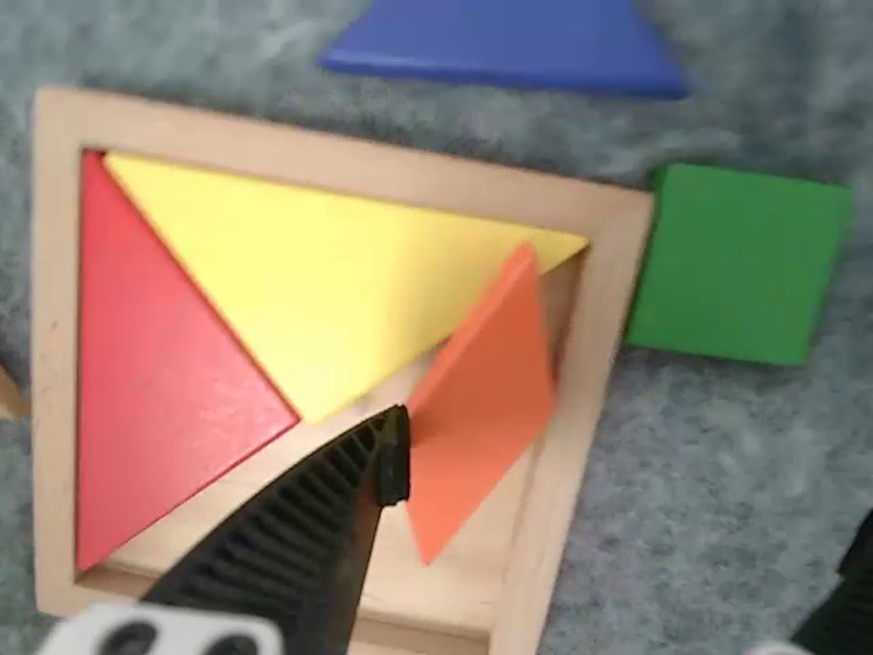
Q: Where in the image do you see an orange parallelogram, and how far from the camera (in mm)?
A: (478, 401), 134 mm
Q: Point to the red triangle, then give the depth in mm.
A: (157, 370), 142 mm
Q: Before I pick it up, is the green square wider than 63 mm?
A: No
